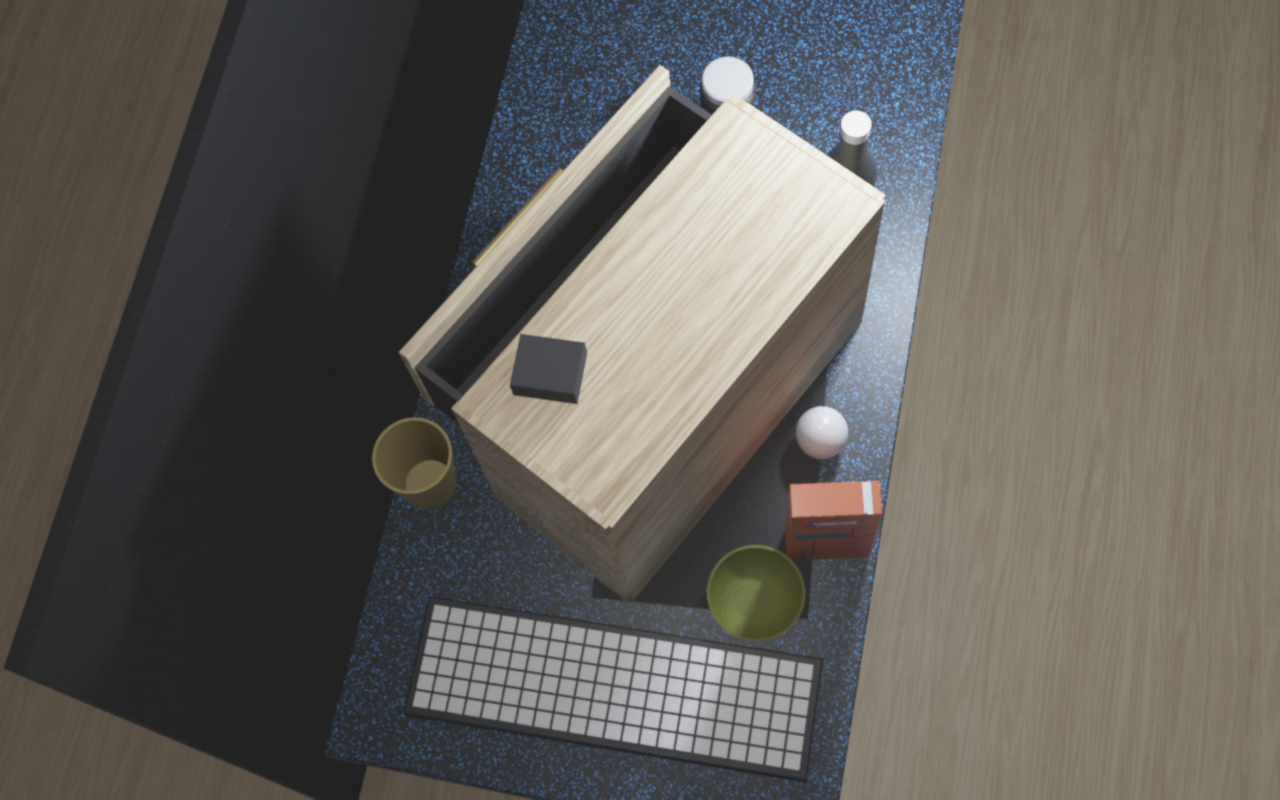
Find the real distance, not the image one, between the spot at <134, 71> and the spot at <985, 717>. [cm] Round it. 201 cm
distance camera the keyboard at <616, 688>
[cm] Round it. 168 cm
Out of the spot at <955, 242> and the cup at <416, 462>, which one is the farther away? the spot at <955, 242>
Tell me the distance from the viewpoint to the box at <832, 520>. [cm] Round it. 159 cm
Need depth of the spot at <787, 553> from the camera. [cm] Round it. 171 cm
